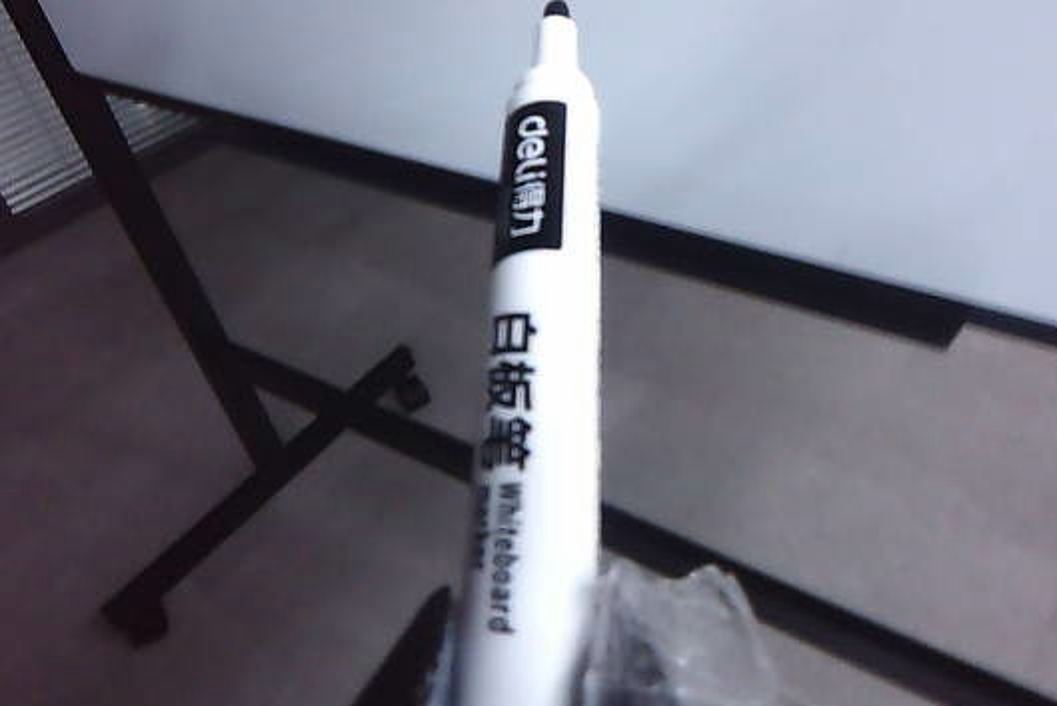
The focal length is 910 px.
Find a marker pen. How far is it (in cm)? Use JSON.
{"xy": [534, 527], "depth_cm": 9.1}
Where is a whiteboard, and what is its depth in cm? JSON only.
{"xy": [916, 27], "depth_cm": 40.4}
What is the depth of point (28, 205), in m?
1.97
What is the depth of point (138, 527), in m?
1.33
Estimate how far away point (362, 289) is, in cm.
176.6
